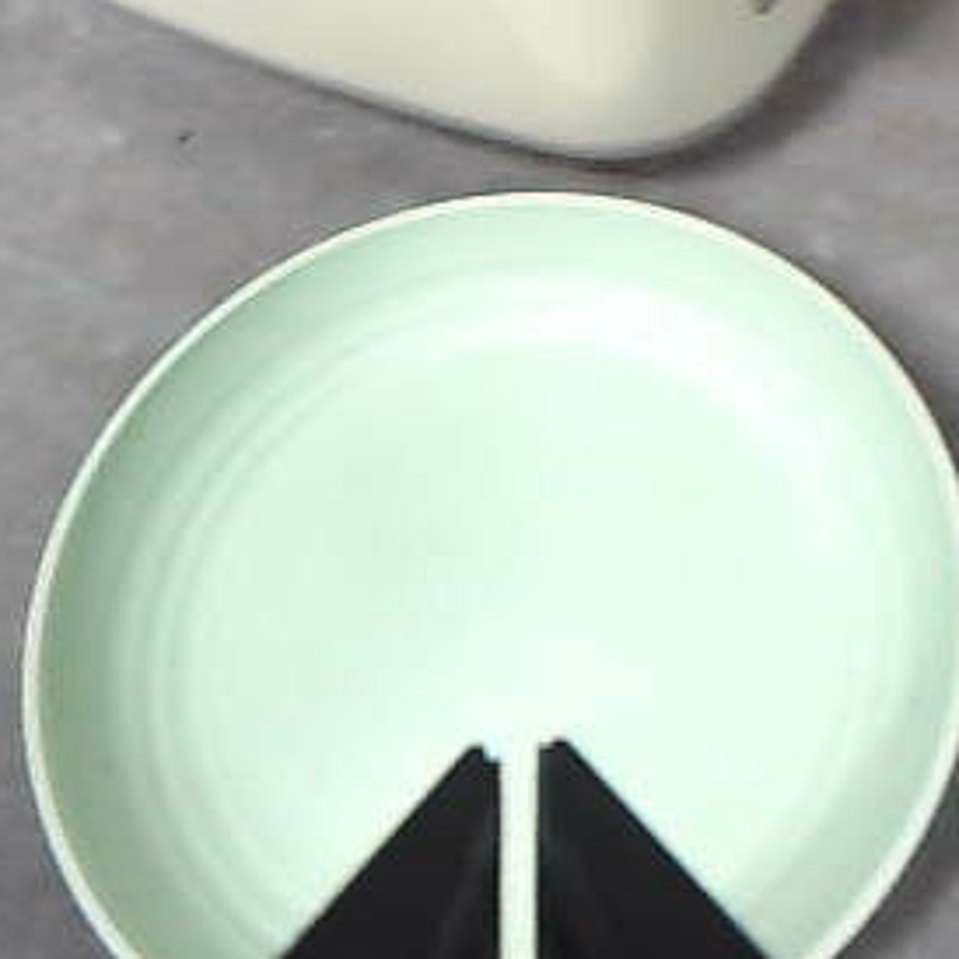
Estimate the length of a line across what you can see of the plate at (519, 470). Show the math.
Physical size ~ 19.6 cm
Edges: (59, 514), (950, 760)
Apparent size = sqrt((950 - 59)**2 + (760 - 514)**2) = 924 px
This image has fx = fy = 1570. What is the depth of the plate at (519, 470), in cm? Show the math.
Depth = focal length * physical size / apparent size = 1570 * 19.6 / 924 = 33.3 cm
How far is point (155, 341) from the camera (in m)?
0.41
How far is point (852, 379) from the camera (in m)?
0.34
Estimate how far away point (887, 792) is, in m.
0.30
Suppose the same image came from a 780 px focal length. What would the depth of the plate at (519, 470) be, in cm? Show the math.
Depth = focal length * physical size / apparent size = 780 * 19.6 / 924 = 16.5 cm
